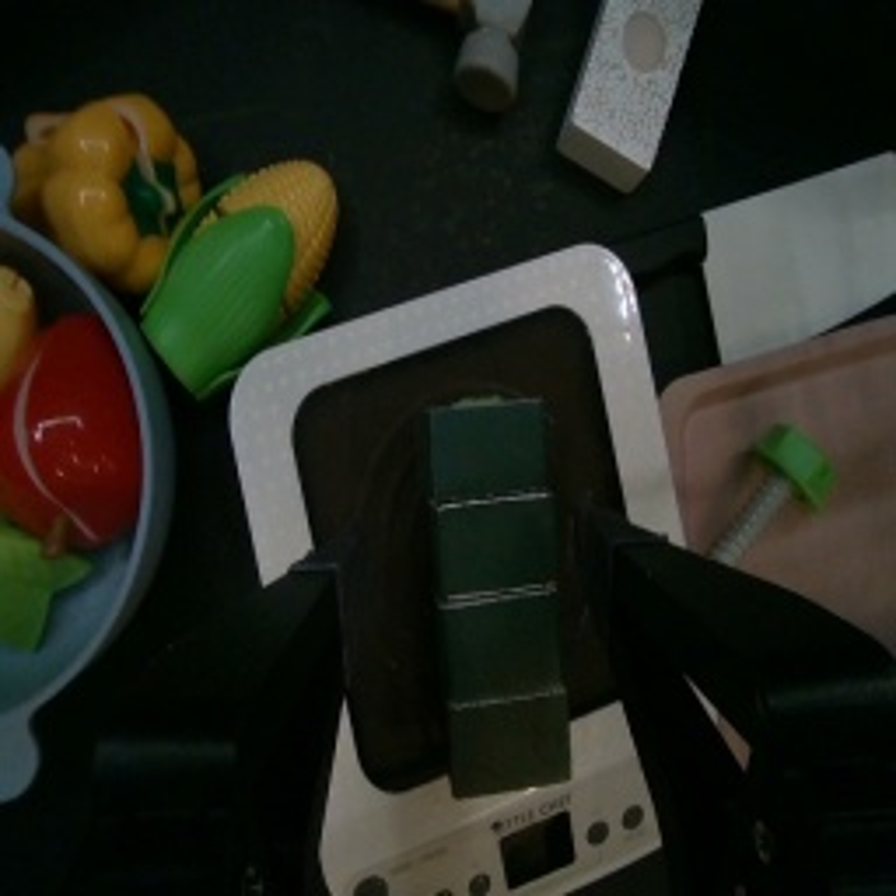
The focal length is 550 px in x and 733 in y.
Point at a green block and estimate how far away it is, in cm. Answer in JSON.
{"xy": [505, 645], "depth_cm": 16.9}
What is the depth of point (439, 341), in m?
0.191
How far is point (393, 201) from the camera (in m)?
0.226
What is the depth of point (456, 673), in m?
0.168
